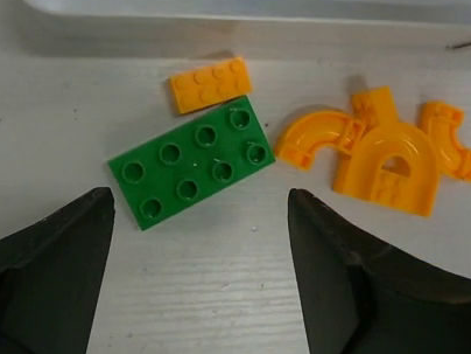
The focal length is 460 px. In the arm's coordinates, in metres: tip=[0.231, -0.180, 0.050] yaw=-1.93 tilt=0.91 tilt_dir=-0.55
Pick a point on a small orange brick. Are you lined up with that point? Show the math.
Small orange brick: pixel (208, 84)
Going straight down, the gripper lands at: (189, 188)
Error right in the picture ≈ 0.009 m
Error up in the picture ≈ 0.043 m
Picture right, in the arm's axes = (cos(yaw), sin(yaw)) = (cos(-1.93), sin(-1.93)) = (-0.352, -0.936)
Picture up, in the arm's axes = (-sin(yaw), cos(yaw)) = (0.936, -0.352)
Move = error right * picture right + error up * picture up = 0.009 * (-0.352, -0.936) + 0.043 * (0.936, -0.352) = (0.037, -0.024) m
Goal = tip + move = (0.231, -0.180) + (0.037, -0.024) = (0.268, -0.204) m
Length of the move = sqrt(0.037^2 + (-0.024)^2) = 0.044 m
Lined up (within 0.02 m)? 0.044 >= 0.02, so no
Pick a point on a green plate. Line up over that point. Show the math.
Green plate: pixel (192, 160)
Going straight down, the gripper lands at: (189, 188)
Error right in the picture ≈ 0.002 m
Error up in the picture ≈ 0.011 m
Picture right, in the arm's axes = (cos(yaw), sin(yaw)) = (cos(-1.93), sin(-1.93)) = (-0.352, -0.936)
Picture up, in the arm's axes = (-sin(yaw), cos(yaw)) = (0.936, -0.352)
Move = error right * picture right + error up * picture up = 0.002 * (-0.352, -0.936) + 0.011 * (0.936, -0.352) = (0.010, -0.006) m
Goal = tip + move = (0.231, -0.180) + (0.010, -0.006) = (0.241, -0.186) m
Length of the move = sqrt(0.010^2 + (-0.006)^2) = 0.012 m
Lined up before the move (within 0.02 m)? 0.012 < 0.02, so yes
